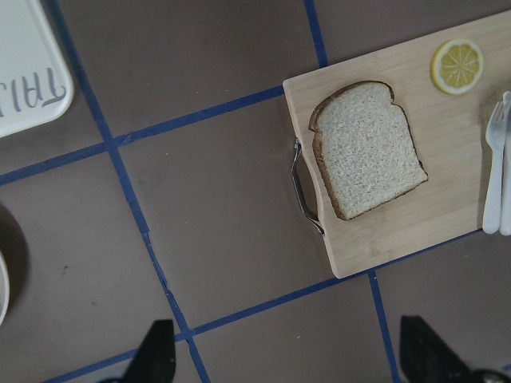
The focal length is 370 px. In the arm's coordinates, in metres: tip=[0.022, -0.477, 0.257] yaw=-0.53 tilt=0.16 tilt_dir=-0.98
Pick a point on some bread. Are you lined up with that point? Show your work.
Bread: pixel (370, 165)
Where the gripper would land: (233, 202)
Offset right in the image ≈ 0.150 m
Offset up in the image ≈ 0.037 m
Image right, in the arm's axes = (cos(yaw), sin(yaw)) = (cos(-0.53), sin(-0.53)) = (0.863, -0.506)
Image up, in the arm's axes = (-sin(yaw), cos(yaw)) = (0.506, 0.863)
Move = offset right × image right + offset up × image up = 0.150 × (0.863, -0.506) + 0.037 × (0.506, 0.863) = (0.148, -0.044) m
Target = tip + move = (0.022, -0.477) + (0.148, -0.044) = (0.170, -0.521) m
Length of the move = √(0.148² + (-0.044)²) = 0.154 m
Lined up (within 0.02 m)? 0.154 ≥ 0.02, so no
